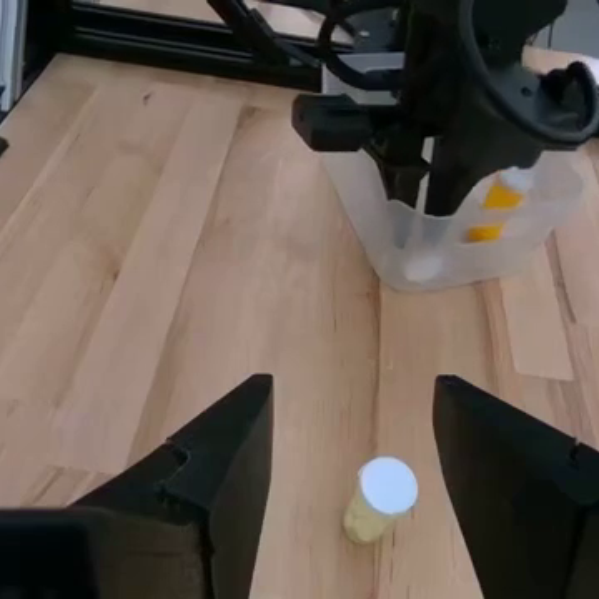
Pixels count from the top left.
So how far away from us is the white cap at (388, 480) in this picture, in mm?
242 millimetres

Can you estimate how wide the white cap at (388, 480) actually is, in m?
0.025 metres

